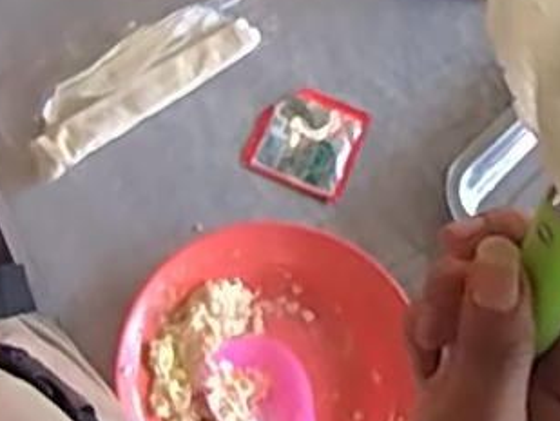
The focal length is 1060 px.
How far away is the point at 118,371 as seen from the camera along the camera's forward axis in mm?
710

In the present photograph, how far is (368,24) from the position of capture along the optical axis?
0.832 meters

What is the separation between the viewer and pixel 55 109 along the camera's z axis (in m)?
0.771

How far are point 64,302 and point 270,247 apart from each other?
156 mm

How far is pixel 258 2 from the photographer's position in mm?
831

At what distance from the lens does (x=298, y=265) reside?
2.527 ft

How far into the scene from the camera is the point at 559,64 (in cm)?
26.2

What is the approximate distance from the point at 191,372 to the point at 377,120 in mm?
247

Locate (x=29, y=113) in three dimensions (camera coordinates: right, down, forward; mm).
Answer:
(-186, -72, 772)

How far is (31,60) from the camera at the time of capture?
0.785 meters

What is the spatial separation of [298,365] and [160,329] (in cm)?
10.2

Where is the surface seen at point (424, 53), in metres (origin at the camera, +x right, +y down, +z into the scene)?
(0.113, -0.124, 0.838)

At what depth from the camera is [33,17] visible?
80.3 cm

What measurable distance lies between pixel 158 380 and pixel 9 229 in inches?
6.26

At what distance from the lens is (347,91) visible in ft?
2.699

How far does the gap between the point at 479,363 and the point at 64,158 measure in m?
0.495

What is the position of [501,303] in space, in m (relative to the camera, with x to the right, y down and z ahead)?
(0.064, 0.027, 0.316)
